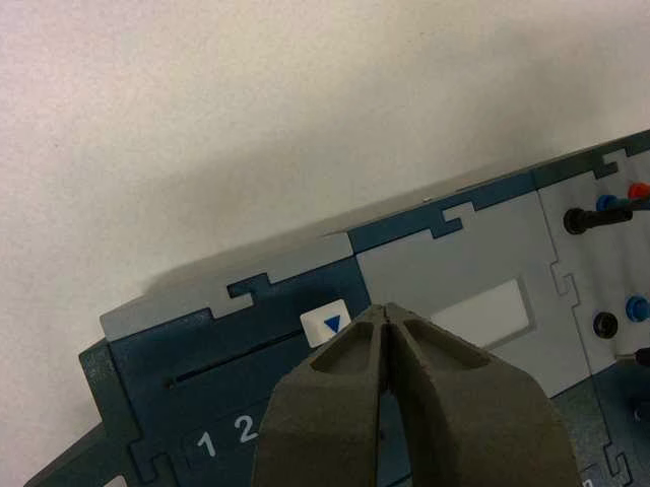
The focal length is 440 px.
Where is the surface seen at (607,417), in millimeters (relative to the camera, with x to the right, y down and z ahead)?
(144, 89, 213)

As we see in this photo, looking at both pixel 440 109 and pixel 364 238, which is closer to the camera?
pixel 364 238

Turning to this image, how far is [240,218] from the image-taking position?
260 mm

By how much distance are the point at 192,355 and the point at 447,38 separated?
10.20 inches

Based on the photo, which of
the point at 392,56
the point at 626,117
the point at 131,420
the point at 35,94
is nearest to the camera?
the point at 131,420

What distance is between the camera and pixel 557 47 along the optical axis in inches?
12.41

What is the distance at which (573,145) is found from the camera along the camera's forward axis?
0.32 meters

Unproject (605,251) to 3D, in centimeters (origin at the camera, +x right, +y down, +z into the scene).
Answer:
(14.5, 0.4, 21.6)

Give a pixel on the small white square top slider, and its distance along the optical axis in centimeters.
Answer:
(324, 325), 16.9 centimeters

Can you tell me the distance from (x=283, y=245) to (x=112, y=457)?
0.14 meters

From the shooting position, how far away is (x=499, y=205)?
0.665ft

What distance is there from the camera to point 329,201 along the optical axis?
0.27 metres

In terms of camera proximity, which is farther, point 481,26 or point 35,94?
point 481,26

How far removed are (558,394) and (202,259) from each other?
0.20 metres

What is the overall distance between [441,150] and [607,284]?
0.13m

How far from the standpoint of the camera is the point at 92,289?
242mm

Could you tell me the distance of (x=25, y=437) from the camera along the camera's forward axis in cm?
23.2

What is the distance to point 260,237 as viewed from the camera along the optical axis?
0.26 meters
